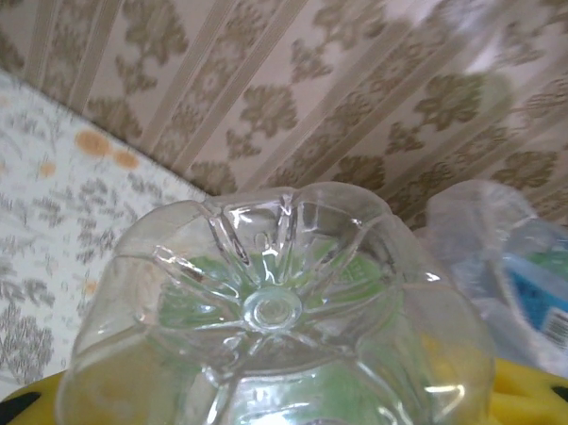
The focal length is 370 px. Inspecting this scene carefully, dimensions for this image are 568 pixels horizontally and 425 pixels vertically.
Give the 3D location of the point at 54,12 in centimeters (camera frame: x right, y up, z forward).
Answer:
(-23.1, 20.2, 37.1)

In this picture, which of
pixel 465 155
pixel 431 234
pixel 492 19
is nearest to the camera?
pixel 431 234

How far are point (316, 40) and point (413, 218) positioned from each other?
0.277 m

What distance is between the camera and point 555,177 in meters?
0.434

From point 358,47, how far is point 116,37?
9.77 inches

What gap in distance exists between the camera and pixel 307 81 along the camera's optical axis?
389mm

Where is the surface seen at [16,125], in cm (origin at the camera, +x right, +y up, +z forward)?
(-29.0, 9.4, 39.8)

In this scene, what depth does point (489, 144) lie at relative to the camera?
415 mm

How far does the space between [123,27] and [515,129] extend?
429mm

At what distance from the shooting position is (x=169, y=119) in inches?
17.54

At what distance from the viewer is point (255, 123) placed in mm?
435

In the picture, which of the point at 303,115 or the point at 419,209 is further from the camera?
the point at 419,209

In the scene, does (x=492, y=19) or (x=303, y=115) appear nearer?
(x=492, y=19)

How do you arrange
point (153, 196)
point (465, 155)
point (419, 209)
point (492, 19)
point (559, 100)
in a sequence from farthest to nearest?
point (419, 209), point (153, 196), point (465, 155), point (559, 100), point (492, 19)

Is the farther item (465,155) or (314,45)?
(465,155)

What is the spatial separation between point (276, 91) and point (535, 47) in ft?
0.824

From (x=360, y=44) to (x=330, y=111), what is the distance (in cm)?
7.8

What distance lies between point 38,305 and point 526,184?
543 millimetres

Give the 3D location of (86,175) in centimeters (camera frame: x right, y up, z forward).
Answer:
(-22.4, 4.2, 41.7)

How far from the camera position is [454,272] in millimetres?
253

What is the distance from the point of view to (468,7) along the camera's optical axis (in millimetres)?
321

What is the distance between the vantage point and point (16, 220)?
0.349 meters

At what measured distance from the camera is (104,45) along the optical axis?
390 millimetres
